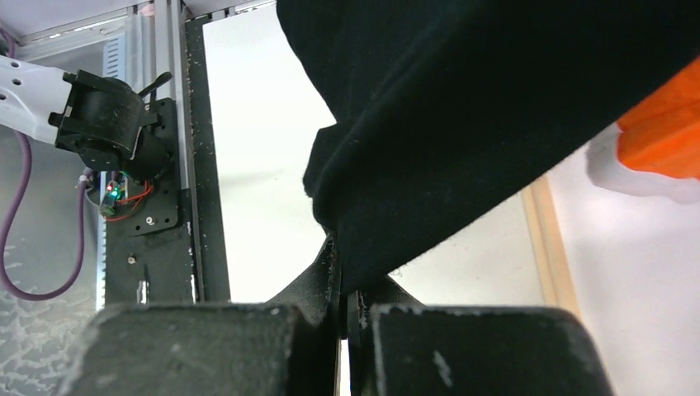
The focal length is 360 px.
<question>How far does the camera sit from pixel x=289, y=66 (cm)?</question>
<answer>Pixel x=289, y=66 appears at a camera distance of 51.7 cm.</answer>
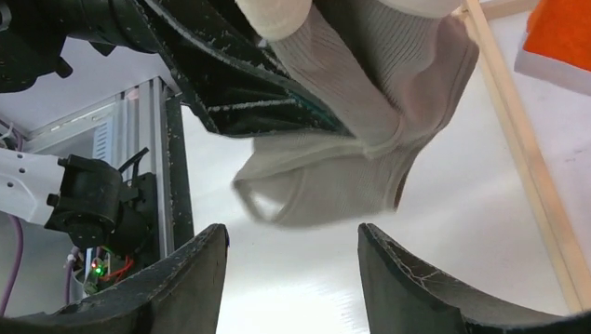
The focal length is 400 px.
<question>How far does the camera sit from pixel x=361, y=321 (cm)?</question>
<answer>Pixel x=361, y=321 appears at a camera distance of 40.7 cm.</answer>
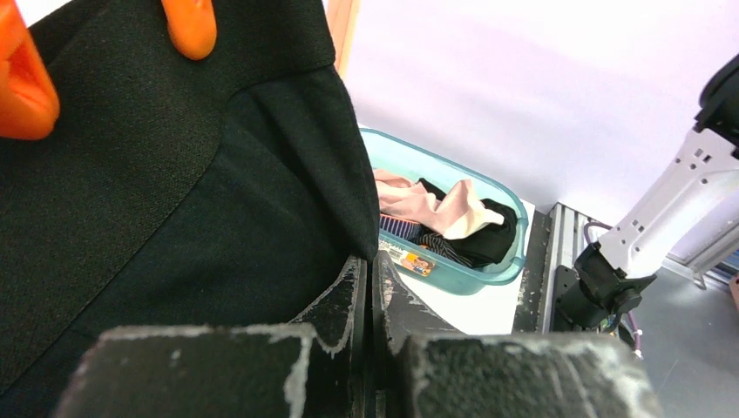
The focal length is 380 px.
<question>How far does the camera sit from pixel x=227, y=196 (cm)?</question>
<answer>Pixel x=227, y=196 appears at a camera distance of 12.9 cm.</answer>
